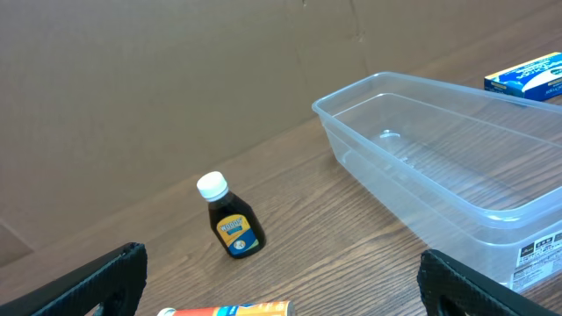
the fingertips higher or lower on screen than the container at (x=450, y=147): lower
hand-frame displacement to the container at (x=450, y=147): right by 218 millimetres; down by 77 millimetres; forward by 267 millimetres
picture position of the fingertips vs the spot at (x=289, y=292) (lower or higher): higher
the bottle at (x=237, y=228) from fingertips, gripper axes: left by 51 millimetres; down by 143 millimetres; forward by 187 millimetres
